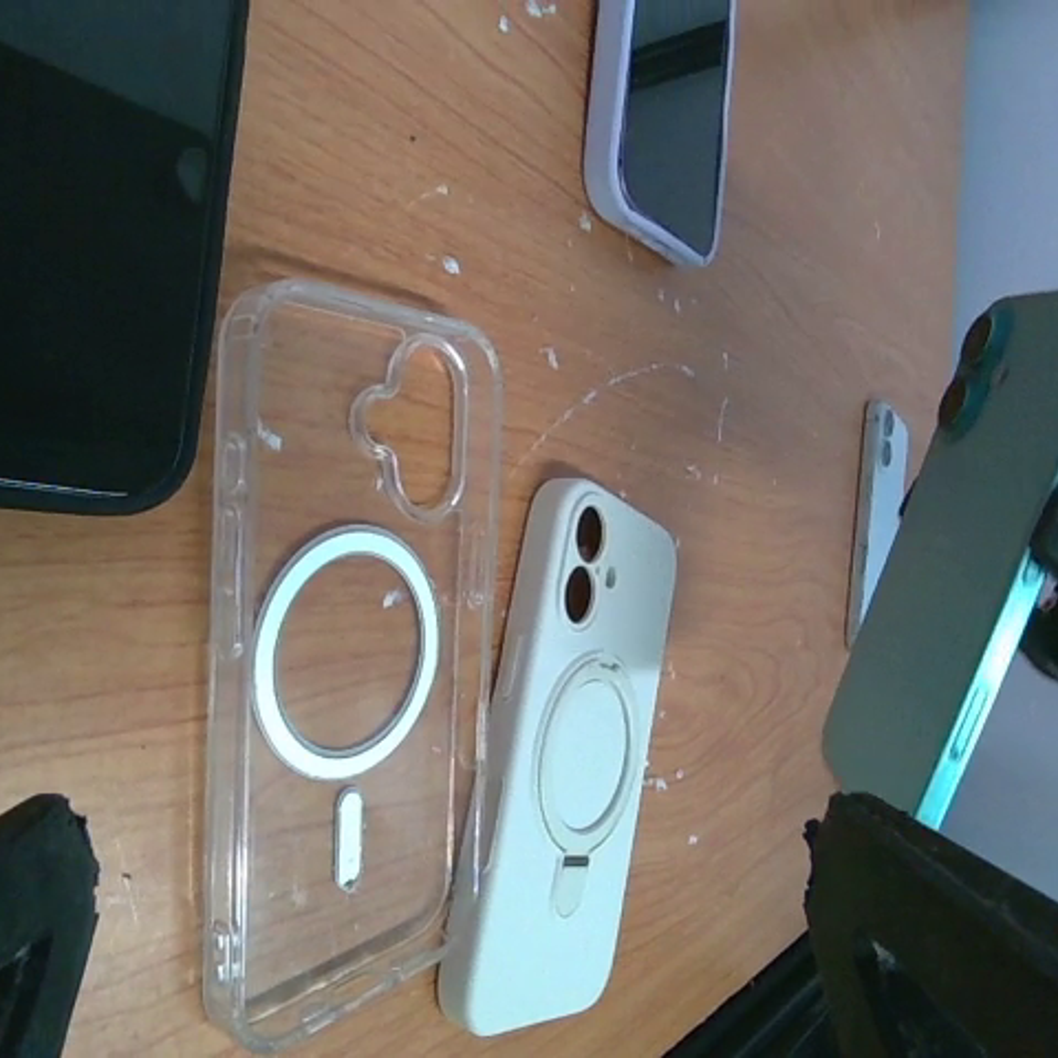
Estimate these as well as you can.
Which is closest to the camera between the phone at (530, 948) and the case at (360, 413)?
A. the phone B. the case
B
